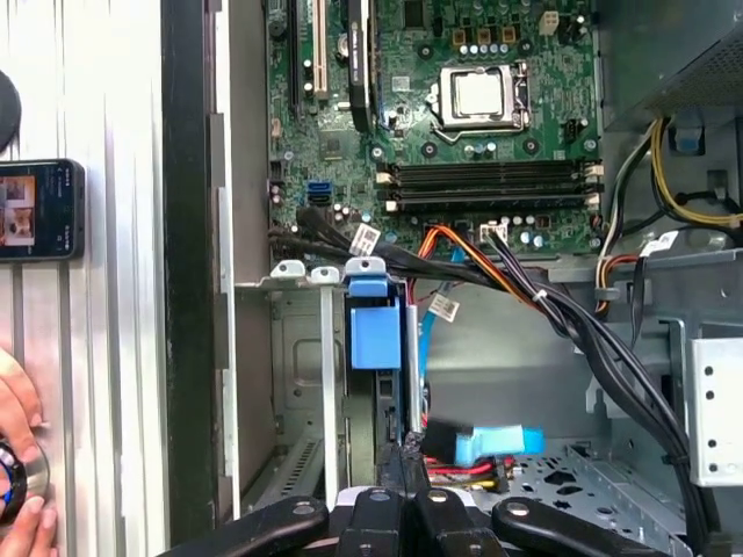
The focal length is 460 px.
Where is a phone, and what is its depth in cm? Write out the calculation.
Position in the image: (41, 209)
Edges: (42, 159), (42, 260)
Apparent size = 260 - 159 = 101 px
True size ~ 7.9 cm
Depth = focal length * true size / apparent size = 460 * 7.9 / 101 = 36.0 cm
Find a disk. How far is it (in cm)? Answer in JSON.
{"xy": [374, 325], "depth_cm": 19.8}
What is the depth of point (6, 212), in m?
0.357
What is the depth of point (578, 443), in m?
0.345
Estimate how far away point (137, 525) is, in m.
0.361
